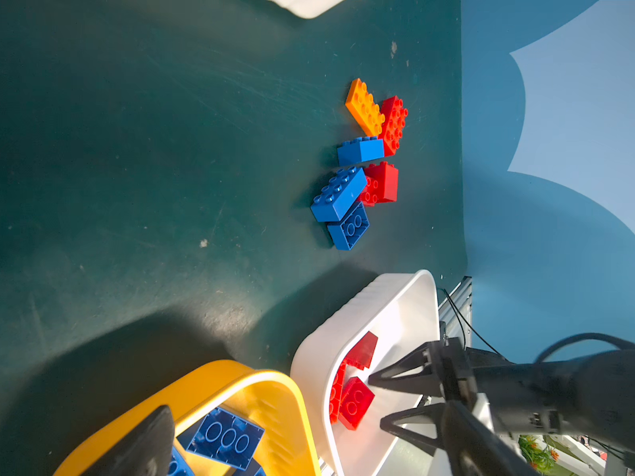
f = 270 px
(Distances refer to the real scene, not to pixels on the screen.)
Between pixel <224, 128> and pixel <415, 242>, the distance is 36.8 centimeters.
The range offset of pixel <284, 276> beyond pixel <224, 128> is 4.9 centimeters.
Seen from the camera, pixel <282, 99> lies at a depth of 25.3 centimeters.
